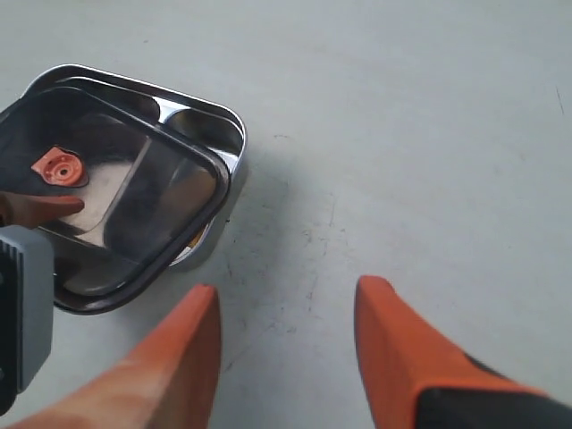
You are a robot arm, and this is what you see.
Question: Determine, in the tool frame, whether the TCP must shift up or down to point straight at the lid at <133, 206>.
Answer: down

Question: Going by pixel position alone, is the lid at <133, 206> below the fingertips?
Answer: No.

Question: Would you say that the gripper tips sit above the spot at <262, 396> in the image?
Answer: Yes.

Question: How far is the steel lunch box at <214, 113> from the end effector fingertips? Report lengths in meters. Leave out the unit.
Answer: 0.291

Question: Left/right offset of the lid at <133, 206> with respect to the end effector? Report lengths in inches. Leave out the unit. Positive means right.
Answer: -4.5

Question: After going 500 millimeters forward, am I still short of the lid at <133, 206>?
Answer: No.

